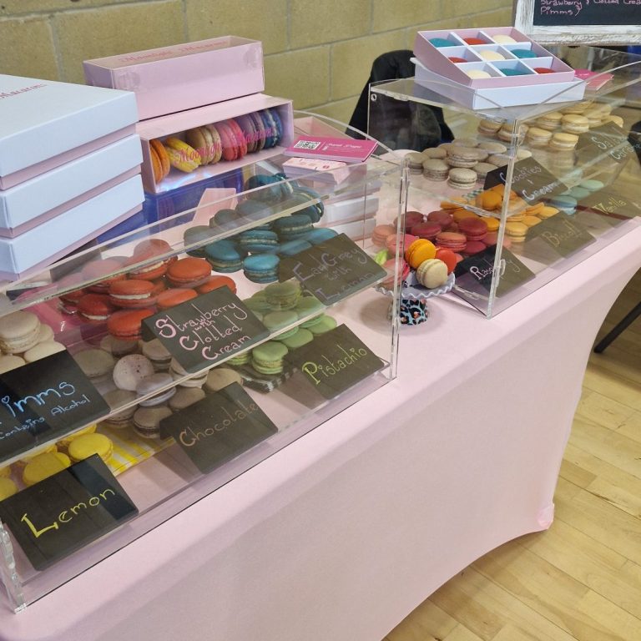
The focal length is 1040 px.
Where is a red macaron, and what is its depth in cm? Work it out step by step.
Pixel: (132, 293)
Endpoints: (109, 294), (153, 293)
Size in the image = sqrt((153 - 109)^2 + (294 - 293)^2) = 44 px
Physical size: about 4.0 cm
Depth = focal length * physical size / size in the image = 1040 * 4.0 / 44 = 94.5 cm
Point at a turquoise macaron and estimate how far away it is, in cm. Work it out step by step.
Pixel: (257, 240)
Endpoints: (235, 239), (277, 241)
Size in the image = sqrt((277 - 235)^2 + (241 - 239)^2) = 42 px
Physical size: about 4.0 cm
Depth = focal length * physical size / size in the image = 1040 * 4.0 / 42 = 99.0 cm
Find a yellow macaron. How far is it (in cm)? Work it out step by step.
Pixel: (44, 466)
Endpoints: (22, 477), (67, 456)
Size in the image = sqrt((67 - 22)^2 + (477 - 456)^2) = 50 px
Physical size: about 4.5 cm
Depth = focal length * physical size / size in the image = 1040 * 4.5 / 50 = 93.6 cm
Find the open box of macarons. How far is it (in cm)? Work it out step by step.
Pixel: (492, 68)
Endpoints: (414, 52), (584, 83)
Size in the image = sqrt((584 - 414)^2 + (83 - 52)^2) = 173 px
Physical size: about 21.7 cm
Depth = focal length * physical size / size in the image = 1040 * 21.7 / 173 = 130.5 cm
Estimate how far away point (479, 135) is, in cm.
126.5
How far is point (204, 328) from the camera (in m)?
0.98
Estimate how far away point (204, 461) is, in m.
1.01
